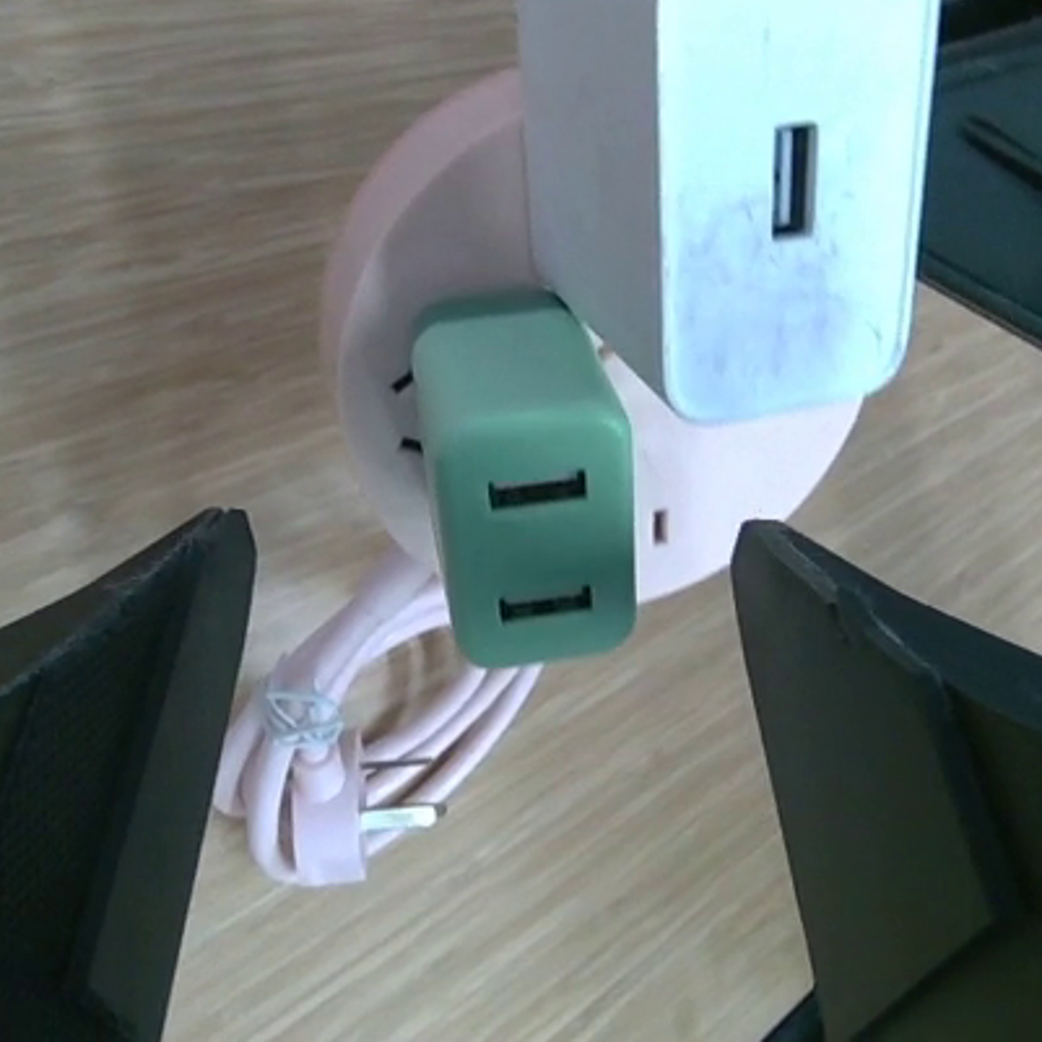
In image terms, the vertical direction the green plug @ (526, 432) must move to reach the socket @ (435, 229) is up.
the socket is the destination; in depth from the camera, the white plug @ (728, 66) goes farther
The side of the image the white plug @ (728, 66) must move toward to reach the socket is the left.
